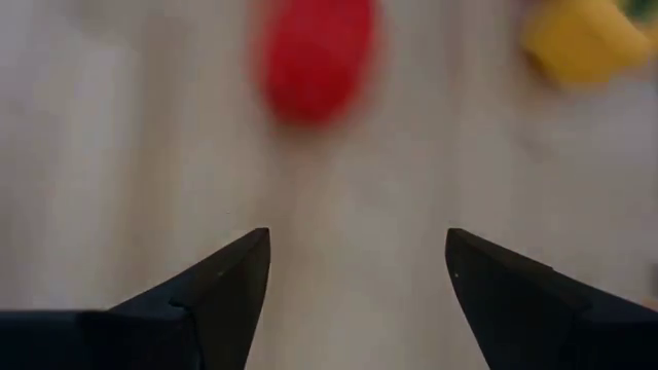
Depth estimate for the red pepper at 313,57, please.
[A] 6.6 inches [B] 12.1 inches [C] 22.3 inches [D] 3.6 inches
A

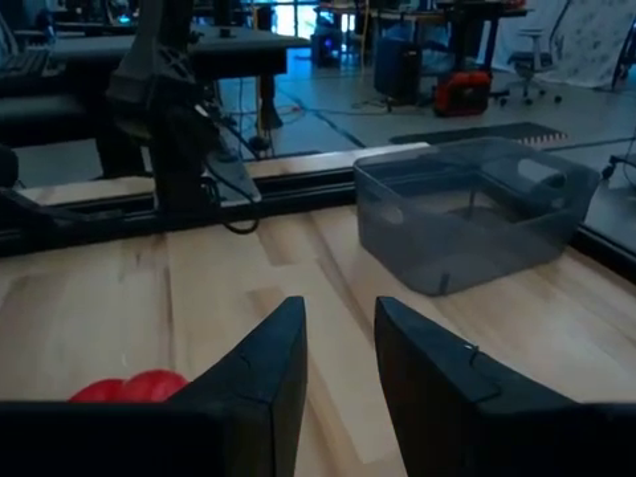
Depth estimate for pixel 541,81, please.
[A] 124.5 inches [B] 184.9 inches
B

